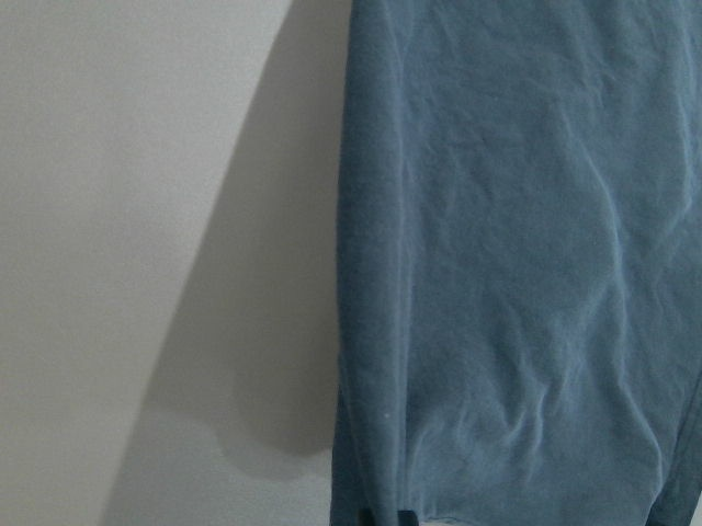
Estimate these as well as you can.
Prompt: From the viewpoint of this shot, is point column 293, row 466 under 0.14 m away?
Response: No.

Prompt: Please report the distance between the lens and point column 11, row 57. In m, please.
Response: Roughly 0.161 m.

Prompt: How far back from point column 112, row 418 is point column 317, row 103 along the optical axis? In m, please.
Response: Close to 0.036 m.

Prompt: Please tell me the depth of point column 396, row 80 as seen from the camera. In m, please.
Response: I'd say 0.216 m.

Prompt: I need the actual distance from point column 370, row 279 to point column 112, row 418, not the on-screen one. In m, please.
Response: The distance is about 0.101 m.

